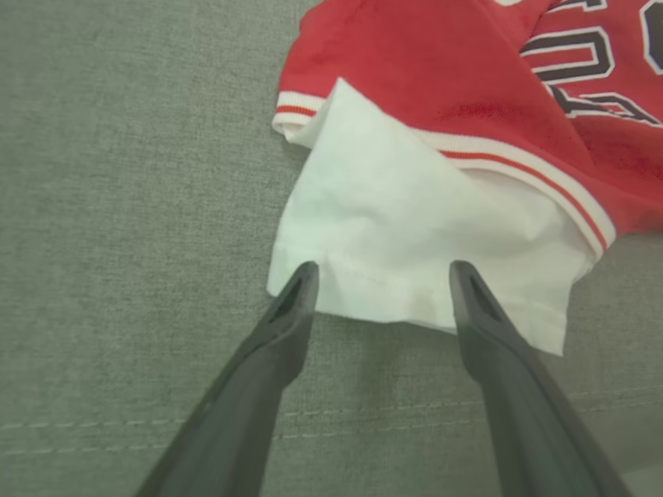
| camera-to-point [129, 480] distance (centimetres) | 11.6 |
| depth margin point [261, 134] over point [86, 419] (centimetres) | 3.7 |
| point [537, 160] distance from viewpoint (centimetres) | 14.9 |
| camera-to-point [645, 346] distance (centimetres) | 16.3 |
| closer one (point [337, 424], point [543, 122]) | point [337, 424] |
